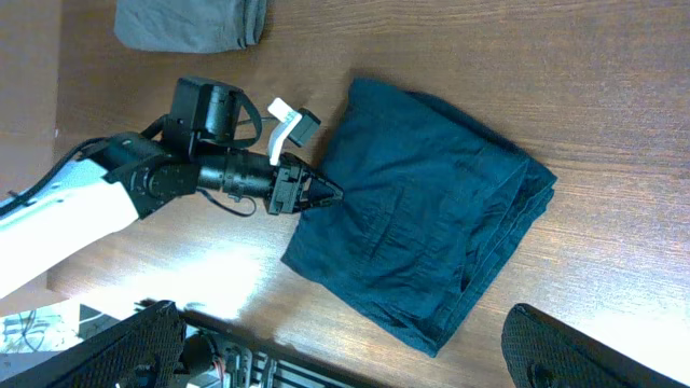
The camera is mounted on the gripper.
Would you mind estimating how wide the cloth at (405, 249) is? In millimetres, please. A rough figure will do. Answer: I'd put it at 270 mm.
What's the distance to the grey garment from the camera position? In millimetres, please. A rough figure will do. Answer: Roughly 607 mm.
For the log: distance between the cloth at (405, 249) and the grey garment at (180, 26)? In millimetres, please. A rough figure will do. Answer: That's roughly 539 mm.
